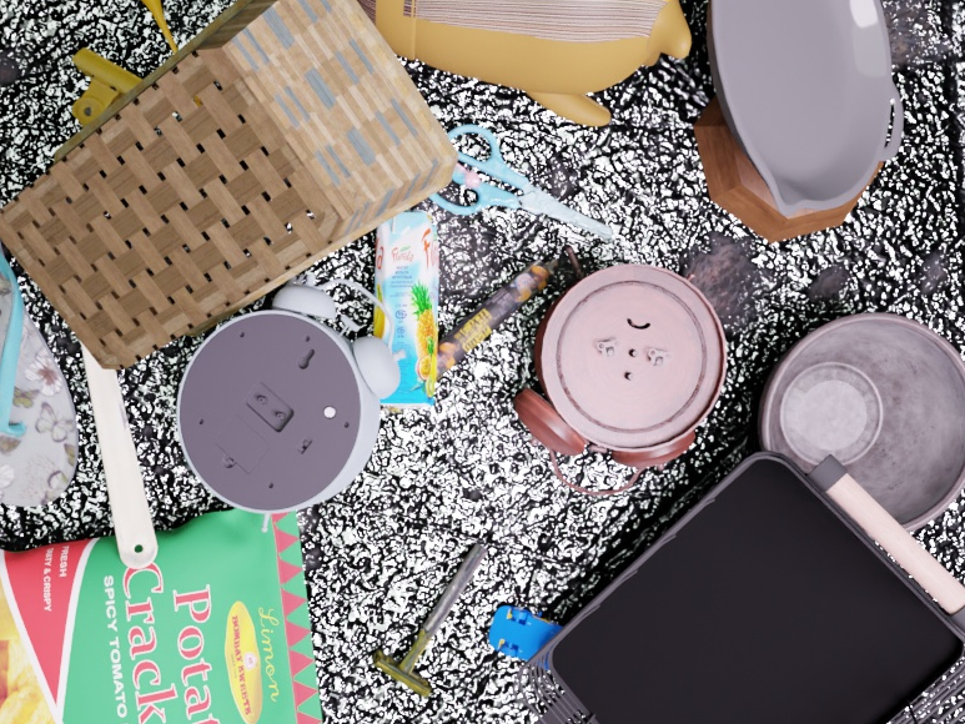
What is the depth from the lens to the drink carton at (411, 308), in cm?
74.1
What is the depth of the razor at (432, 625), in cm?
77.0
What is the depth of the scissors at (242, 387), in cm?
75.7
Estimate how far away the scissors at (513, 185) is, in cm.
77.3
